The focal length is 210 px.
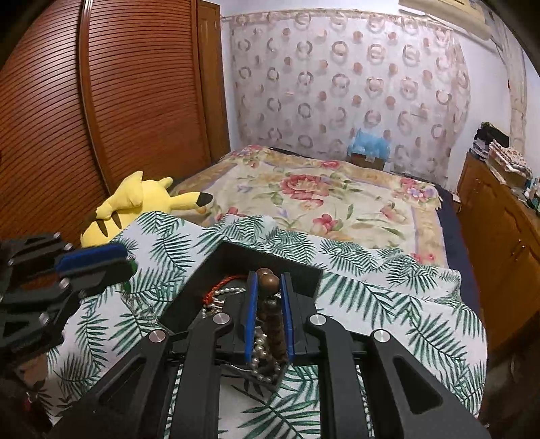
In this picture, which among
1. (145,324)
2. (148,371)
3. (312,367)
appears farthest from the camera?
(145,324)

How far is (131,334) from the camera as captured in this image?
0.665 ft

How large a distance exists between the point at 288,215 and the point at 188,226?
53.9 centimetres

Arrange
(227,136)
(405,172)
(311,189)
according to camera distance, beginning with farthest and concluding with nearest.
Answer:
1. (227,136)
2. (405,172)
3. (311,189)

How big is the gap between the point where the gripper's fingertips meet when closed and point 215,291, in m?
0.136

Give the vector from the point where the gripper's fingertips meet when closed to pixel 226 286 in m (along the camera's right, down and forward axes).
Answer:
(-0.056, 0.040, 0.132)

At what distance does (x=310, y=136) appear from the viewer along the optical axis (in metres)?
1.866

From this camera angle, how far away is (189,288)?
209 mm

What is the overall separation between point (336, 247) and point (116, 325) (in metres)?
0.645

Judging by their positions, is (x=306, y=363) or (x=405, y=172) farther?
(x=405, y=172)

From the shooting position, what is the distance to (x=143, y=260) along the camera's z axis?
304mm

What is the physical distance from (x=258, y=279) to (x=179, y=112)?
3.947ft

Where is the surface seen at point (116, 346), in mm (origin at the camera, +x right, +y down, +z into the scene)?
(-201, 156, 186)

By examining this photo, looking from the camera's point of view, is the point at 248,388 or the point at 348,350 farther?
the point at 248,388

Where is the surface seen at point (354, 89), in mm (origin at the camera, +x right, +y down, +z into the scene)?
(746, -1208, 1407)

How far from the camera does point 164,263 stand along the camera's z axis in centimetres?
30.0

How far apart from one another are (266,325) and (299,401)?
11.3 centimetres

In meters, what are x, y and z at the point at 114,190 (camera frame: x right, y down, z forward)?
(-0.718, -0.175, 0.764)

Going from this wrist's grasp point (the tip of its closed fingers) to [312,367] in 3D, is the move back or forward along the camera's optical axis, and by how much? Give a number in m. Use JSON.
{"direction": "forward", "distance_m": 0.048}

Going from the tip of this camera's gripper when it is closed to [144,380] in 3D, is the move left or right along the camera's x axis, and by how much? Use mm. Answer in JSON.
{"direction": "left", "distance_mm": 40}

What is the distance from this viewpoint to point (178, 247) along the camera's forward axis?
32.8cm

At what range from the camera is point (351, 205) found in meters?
0.899

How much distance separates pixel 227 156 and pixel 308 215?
79.2 cm

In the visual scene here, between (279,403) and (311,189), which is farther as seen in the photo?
(311,189)

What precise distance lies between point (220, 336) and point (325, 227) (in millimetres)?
751

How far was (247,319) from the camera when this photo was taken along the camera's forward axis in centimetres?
8.1

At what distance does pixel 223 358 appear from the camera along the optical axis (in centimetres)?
6.5
